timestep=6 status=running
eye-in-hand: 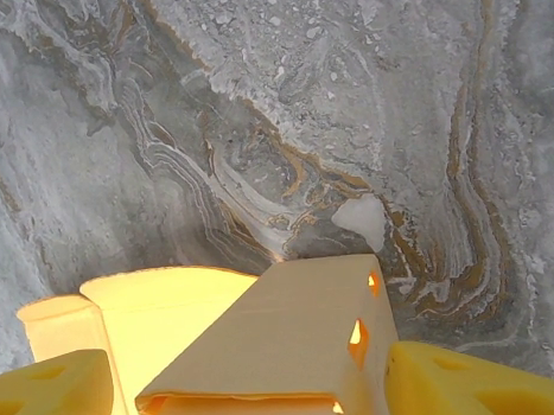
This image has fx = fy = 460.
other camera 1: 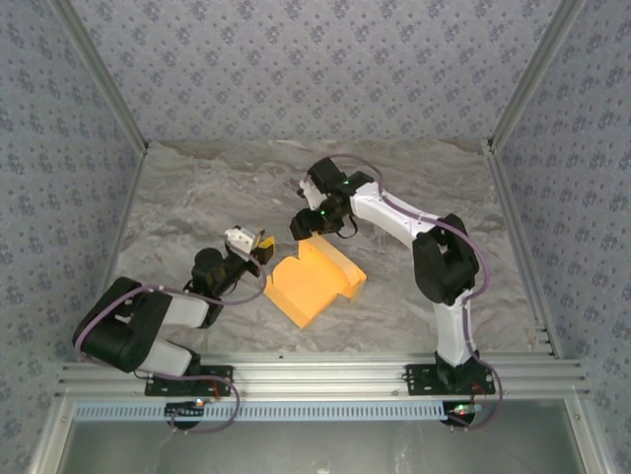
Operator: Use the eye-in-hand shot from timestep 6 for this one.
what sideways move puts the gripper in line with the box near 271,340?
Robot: right 0.6 cm
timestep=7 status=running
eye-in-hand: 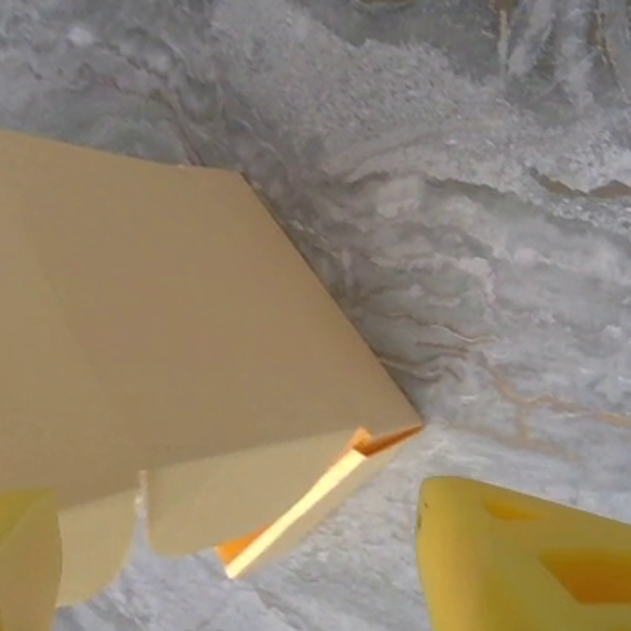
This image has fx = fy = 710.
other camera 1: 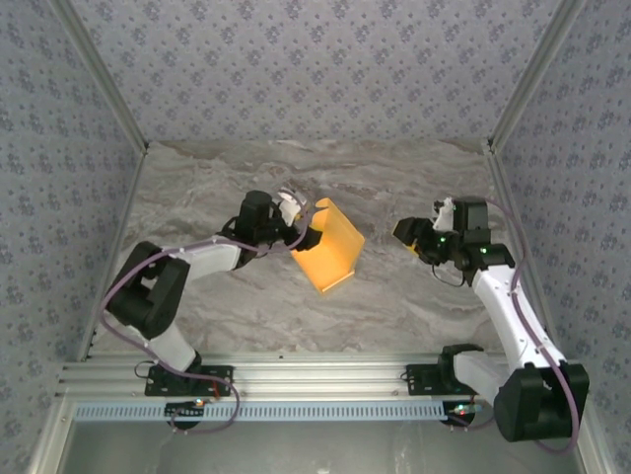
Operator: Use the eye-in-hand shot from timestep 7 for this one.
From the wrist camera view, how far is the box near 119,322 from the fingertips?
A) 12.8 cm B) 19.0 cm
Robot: A)
